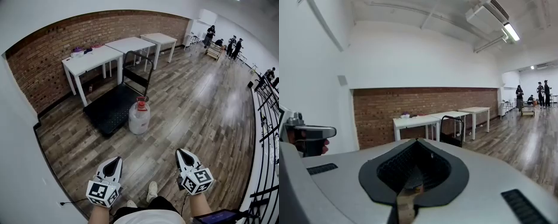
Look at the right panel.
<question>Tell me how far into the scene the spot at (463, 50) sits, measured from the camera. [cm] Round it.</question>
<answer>Depth: 234 cm.</answer>
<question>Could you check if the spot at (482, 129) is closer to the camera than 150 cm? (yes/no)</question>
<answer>no</answer>
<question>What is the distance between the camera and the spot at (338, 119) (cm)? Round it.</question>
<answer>About 130 cm from the camera.</answer>
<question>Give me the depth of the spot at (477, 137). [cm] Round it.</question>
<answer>Around 223 cm.</answer>
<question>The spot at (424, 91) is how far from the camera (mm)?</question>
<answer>2158 mm or so.</answer>
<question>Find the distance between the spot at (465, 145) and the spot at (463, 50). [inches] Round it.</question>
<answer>Best guess: 110 in.</answer>
